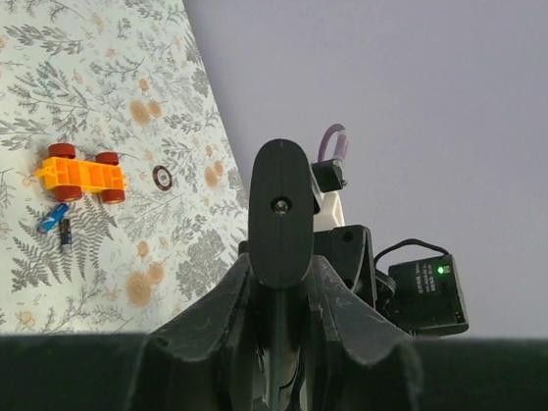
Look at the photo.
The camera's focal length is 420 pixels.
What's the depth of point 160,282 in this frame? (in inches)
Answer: 23.5in
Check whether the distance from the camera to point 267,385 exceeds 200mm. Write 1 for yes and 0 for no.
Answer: 0
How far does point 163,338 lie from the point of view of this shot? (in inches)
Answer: 2.9in
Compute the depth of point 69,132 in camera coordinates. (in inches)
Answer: 20.4in
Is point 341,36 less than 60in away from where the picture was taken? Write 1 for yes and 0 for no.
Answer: 1
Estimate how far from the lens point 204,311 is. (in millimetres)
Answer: 91mm
